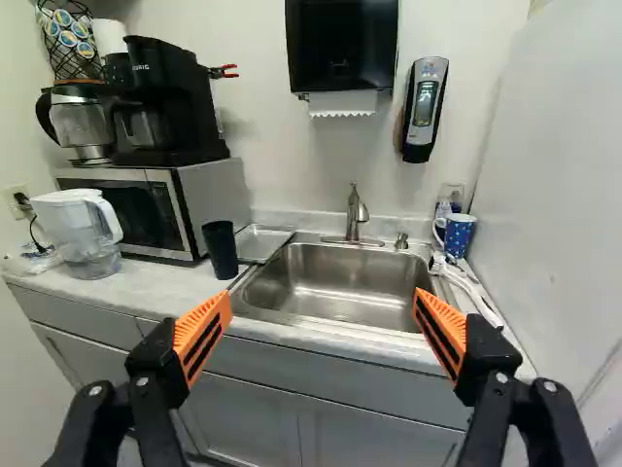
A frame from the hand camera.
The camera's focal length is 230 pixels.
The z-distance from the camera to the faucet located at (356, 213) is 34.7 inches.
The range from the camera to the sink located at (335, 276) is 38.0 inches.
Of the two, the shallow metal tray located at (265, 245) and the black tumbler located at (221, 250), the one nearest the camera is the black tumbler.
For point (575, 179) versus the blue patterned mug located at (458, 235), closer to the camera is point (575, 179).
